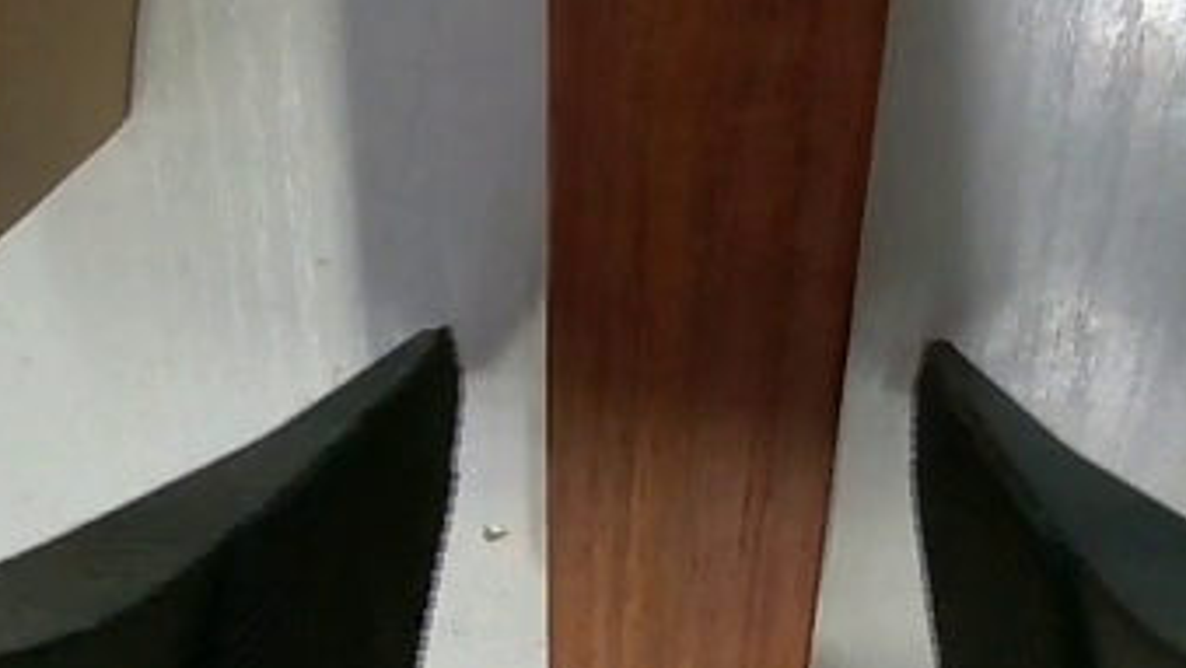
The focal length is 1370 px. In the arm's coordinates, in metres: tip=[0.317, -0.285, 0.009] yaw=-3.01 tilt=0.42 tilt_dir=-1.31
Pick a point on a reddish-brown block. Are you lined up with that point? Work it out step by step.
Reddish-brown block: pixel (711, 225)
Going straight down, the gripper lands at: (678, 360)
Error right in the picture ≈ 0.004 m
Error up in the picture ≈ 0.023 m
Picture right, in the arm's axes = (cos(yaw), sin(yaw)) = (cos(-3.01), sin(-3.01)) = (-0.991, -0.131)
Picture up, in the arm's axes = (-sin(yaw), cos(yaw)) = (0.131, -0.991)
Move = error right * picture right + error up * picture up = 0.004 * (-0.991, -0.131) + 0.023 * (0.131, -0.991) = (-0.001, -0.023) m
Goal = tip + move = (0.317, -0.285) + (-0.001, -0.023) = (0.316, -0.308) m
Distance to move = sqrt((-0.001)^2 + (-0.023)^2) = 0.023 m
Lined up (within 0.02 m)? 0.023 >= 0.02, so no
